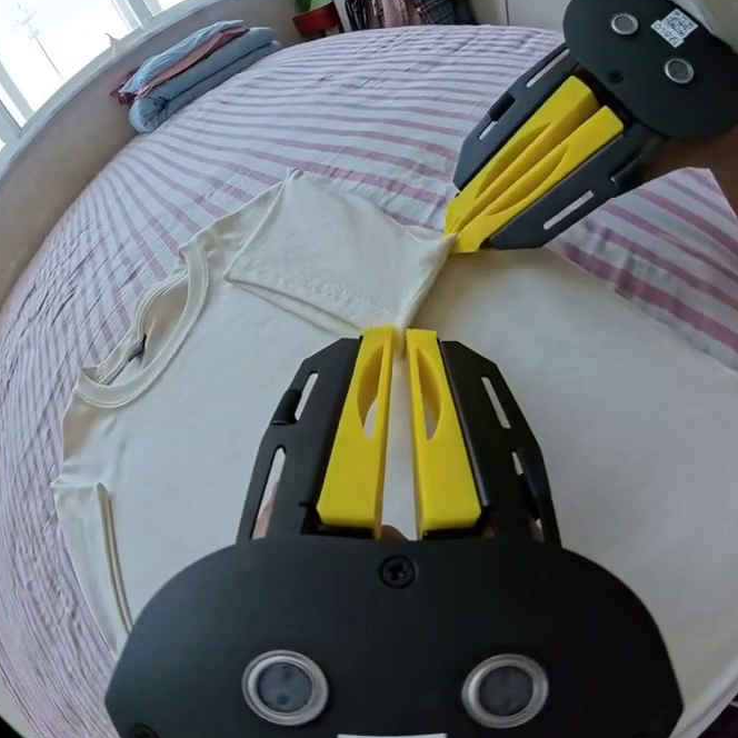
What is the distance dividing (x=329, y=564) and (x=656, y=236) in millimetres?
390

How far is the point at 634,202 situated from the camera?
240 mm

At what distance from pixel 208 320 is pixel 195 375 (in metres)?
0.073

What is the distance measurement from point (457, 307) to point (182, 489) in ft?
1.073

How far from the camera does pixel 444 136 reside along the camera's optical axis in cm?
36.6

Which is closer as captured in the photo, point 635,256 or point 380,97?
point 635,256

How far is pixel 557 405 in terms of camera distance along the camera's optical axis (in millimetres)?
213

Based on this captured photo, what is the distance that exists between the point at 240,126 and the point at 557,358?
35.25 inches

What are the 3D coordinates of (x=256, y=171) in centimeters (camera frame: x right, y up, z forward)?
(-21.8, 36.0, 49.0)

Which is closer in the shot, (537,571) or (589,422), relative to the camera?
(537,571)

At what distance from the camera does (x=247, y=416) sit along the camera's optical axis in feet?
0.959

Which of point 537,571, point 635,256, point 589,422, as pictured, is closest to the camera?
point 537,571

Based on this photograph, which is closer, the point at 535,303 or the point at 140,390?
the point at 535,303

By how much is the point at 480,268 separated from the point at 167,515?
0.407m

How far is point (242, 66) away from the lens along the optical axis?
990mm

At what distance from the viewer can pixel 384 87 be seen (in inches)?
19.43

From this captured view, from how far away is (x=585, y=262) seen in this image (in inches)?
9.64

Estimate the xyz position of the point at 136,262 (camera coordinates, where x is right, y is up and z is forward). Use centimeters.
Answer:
(-47.0, 19.4, 50.2)

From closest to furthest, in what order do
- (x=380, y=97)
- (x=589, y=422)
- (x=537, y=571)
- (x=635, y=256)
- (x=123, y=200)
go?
(x=537, y=571) → (x=589, y=422) → (x=635, y=256) → (x=380, y=97) → (x=123, y=200)

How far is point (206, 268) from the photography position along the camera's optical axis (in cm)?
39.6

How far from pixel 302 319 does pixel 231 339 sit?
9.2cm

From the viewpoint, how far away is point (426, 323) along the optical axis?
269 millimetres

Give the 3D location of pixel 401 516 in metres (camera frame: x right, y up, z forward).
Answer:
(0.023, -0.110, 0.220)
